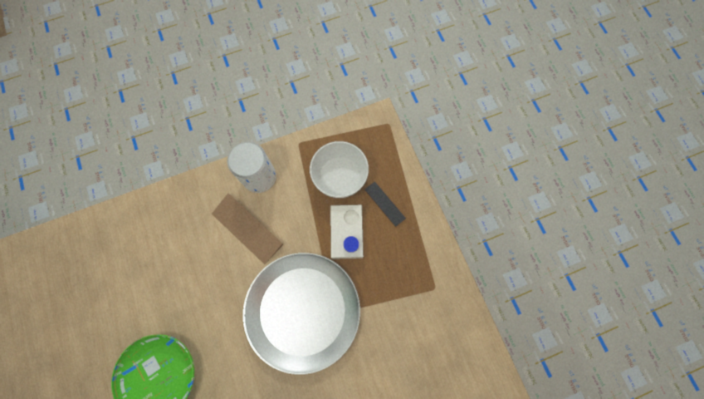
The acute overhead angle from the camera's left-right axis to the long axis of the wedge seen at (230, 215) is 42 deg.
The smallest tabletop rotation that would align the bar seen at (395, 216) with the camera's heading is 39 deg.
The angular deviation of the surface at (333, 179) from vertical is 90 deg.
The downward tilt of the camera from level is 75 deg.
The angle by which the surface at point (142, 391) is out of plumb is 89 deg.
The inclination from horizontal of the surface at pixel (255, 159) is 0 deg.
